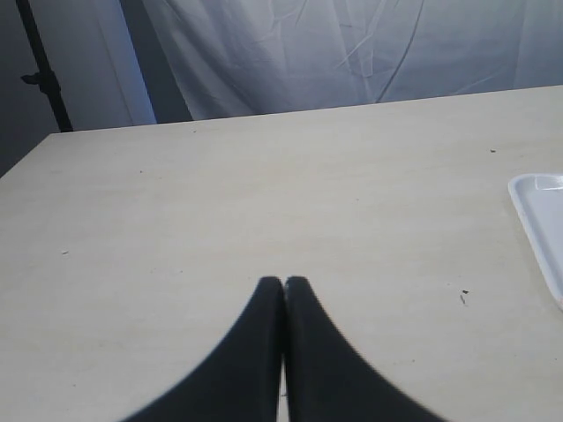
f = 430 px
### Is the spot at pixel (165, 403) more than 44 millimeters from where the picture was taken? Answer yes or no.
yes

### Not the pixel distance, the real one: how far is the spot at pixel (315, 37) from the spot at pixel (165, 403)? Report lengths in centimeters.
76.6 centimeters

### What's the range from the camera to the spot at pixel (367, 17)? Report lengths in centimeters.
72.0 centimeters

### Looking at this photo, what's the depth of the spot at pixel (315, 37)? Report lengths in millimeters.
751 millimeters

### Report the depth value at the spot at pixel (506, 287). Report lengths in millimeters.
336 millimeters

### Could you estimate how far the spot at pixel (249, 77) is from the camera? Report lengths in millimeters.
828 millimeters

